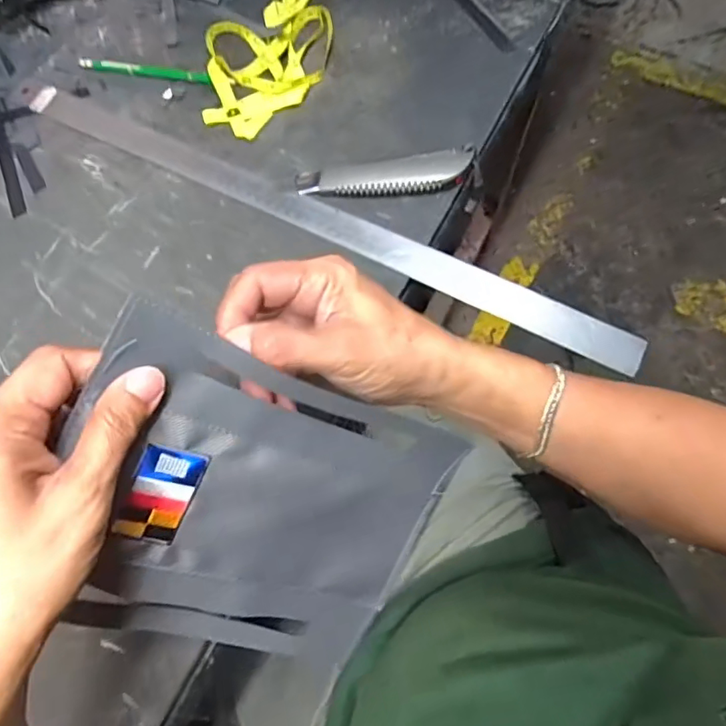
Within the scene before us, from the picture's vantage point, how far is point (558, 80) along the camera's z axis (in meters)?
1.65

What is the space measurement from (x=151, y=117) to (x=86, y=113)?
68 millimetres

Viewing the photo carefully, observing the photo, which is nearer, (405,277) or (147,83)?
(405,277)

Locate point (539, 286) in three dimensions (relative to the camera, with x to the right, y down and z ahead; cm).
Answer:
(45.4, -19.9, 134.2)

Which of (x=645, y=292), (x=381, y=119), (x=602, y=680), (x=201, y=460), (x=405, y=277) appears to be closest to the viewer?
(x=201, y=460)

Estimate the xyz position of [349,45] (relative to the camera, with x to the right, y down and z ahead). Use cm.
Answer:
(-1.3, -30.5, 48.3)

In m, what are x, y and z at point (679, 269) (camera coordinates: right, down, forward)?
(0.827, -0.246, 1.372)

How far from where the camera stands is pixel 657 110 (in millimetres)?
1472

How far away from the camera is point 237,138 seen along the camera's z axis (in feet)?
1.50

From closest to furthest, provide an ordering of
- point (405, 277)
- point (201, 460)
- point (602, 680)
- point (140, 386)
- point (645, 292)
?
point (140, 386)
point (201, 460)
point (602, 680)
point (405, 277)
point (645, 292)

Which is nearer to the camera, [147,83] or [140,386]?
[140,386]

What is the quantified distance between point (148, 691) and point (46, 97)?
20.58 inches

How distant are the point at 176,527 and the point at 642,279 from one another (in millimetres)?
1366

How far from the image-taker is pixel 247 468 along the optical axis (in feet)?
0.90

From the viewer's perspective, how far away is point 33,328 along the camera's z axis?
421 millimetres

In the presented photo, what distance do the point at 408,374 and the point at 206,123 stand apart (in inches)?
13.38

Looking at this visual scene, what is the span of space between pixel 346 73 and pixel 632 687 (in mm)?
506

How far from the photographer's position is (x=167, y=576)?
27.0 centimetres

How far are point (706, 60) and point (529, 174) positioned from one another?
711 mm

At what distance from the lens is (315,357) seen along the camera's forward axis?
0.825ft

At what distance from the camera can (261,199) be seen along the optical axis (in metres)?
0.44

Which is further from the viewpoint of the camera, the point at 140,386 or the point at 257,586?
the point at 257,586

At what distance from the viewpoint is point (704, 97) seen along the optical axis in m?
1.63
